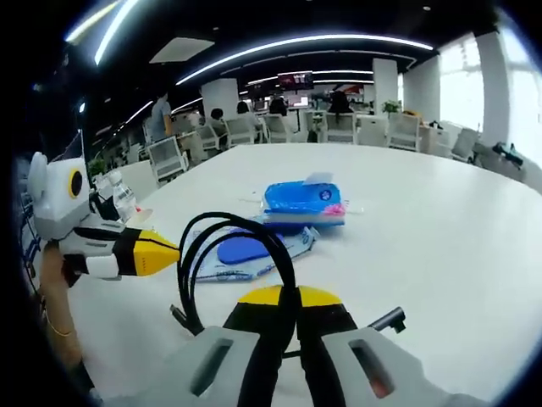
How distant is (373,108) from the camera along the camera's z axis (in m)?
4.505

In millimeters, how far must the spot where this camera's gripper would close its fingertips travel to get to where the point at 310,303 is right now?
44

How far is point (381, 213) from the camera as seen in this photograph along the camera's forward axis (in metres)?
0.339

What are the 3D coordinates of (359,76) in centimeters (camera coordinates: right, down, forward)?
(234.8, -413.5, 421.3)

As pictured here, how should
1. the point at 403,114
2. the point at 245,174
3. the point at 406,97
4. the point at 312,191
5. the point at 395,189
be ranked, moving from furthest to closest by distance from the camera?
the point at 406,97 → the point at 403,114 → the point at 245,174 → the point at 395,189 → the point at 312,191

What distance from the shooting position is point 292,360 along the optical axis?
0.455 ft

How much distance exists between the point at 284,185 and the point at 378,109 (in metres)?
5.782

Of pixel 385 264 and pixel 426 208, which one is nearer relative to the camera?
pixel 385 264

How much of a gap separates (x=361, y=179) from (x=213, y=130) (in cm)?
317.3

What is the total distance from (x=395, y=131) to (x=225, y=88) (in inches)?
200.51

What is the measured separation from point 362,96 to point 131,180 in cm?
609.3

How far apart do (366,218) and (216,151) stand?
3399 mm

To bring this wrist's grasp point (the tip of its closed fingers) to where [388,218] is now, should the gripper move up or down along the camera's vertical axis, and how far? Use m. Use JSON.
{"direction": "up", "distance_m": 0.033}

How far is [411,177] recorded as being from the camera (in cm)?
47.6

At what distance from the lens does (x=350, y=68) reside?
412.3 centimetres

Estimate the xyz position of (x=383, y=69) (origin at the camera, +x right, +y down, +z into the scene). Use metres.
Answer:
(3.021, -4.242, 3.690)

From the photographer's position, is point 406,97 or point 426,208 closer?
point 426,208

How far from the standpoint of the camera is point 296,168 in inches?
23.62

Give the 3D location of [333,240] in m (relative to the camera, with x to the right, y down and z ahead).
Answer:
(0.081, 0.055, 0.293)

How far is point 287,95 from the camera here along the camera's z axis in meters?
2.945

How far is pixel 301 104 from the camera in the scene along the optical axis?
296.8 centimetres

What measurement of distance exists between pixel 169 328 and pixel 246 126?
3176mm

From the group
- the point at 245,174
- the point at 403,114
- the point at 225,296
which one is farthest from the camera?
the point at 403,114

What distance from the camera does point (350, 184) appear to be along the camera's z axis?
0.461m

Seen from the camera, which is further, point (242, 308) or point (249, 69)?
point (249, 69)

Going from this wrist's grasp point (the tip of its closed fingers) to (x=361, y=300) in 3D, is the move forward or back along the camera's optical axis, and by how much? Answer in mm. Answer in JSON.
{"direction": "forward", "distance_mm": 64}

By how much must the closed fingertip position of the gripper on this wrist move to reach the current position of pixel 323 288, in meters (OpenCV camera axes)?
(0.039, 0.052, 0.089)
